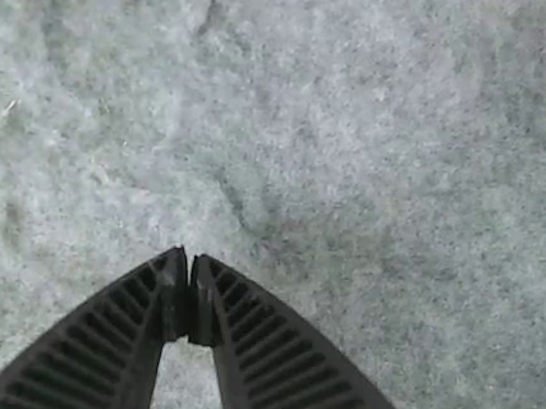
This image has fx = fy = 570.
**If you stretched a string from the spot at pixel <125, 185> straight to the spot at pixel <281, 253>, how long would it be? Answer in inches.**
2

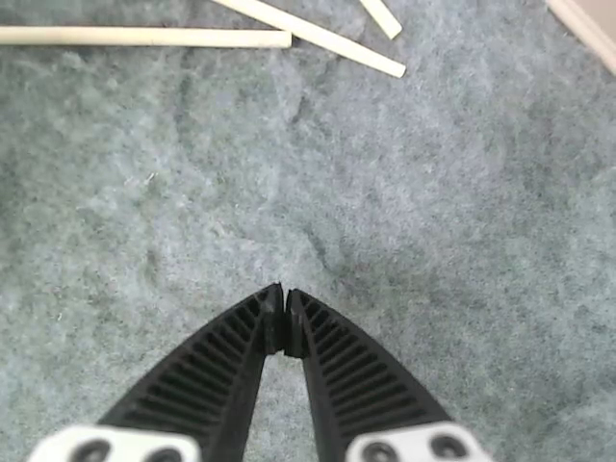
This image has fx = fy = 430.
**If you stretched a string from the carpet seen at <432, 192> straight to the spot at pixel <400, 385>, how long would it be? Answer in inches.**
4

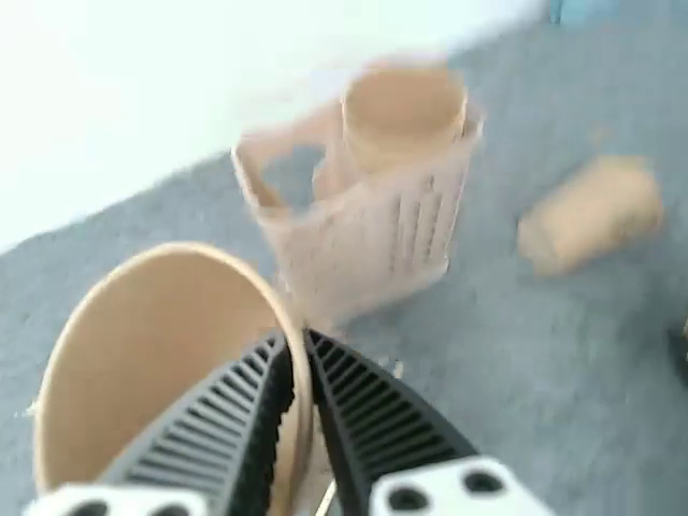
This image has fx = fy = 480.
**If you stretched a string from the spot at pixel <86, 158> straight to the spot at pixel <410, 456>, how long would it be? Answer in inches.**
19

